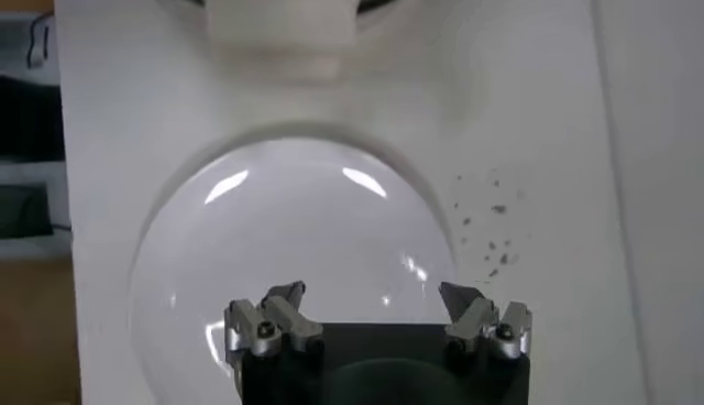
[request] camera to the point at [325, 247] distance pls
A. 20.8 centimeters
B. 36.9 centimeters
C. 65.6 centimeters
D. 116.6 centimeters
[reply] B
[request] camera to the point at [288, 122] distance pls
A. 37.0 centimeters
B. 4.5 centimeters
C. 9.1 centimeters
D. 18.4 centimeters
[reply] A
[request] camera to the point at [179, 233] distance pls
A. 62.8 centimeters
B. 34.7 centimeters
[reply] B
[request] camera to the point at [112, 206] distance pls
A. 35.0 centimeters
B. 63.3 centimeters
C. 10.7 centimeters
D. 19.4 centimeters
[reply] A
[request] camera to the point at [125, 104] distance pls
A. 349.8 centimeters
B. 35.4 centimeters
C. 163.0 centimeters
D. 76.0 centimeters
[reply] B
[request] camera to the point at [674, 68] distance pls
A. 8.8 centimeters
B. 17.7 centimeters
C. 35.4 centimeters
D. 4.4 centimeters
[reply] C
